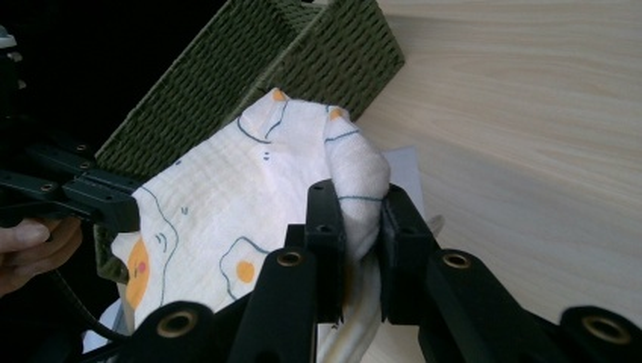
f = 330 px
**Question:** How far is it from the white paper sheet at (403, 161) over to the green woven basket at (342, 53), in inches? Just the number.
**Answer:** 5.1

